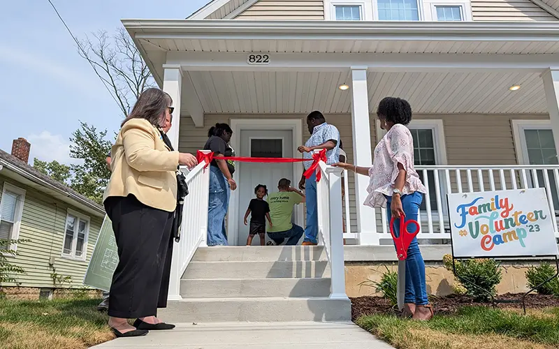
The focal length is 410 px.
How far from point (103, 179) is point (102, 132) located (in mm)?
2385

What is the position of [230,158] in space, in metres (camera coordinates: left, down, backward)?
(0.53, -0.17, -4.34)

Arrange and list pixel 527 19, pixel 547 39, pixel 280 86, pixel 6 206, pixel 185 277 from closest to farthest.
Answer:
1. pixel 185 277
2. pixel 547 39
3. pixel 280 86
4. pixel 527 19
5. pixel 6 206

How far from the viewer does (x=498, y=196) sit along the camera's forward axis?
3.60 m

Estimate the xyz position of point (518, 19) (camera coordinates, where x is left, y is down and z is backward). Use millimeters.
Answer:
(-4453, -2893, -7543)

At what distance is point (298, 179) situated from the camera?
6.96 metres

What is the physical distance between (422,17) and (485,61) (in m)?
2.58

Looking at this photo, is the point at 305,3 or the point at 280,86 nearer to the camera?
the point at 280,86

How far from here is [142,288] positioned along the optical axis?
82.9 inches

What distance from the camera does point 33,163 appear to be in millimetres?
31422

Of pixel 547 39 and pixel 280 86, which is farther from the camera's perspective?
pixel 280 86

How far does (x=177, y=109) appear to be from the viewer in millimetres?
5008

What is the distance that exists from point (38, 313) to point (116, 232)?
4.62ft

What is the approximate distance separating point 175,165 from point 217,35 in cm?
332

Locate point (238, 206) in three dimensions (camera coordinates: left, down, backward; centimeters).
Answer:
(70, 56, -695)

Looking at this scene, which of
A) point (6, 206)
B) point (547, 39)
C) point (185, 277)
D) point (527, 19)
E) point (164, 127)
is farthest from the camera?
point (6, 206)

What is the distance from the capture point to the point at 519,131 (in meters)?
7.42

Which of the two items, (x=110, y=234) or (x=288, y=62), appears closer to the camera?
(x=110, y=234)

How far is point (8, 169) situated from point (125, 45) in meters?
9.02

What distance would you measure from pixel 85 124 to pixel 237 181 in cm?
1626

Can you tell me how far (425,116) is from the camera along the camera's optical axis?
24.3 ft

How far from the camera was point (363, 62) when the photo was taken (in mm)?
5406

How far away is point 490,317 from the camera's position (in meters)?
2.37
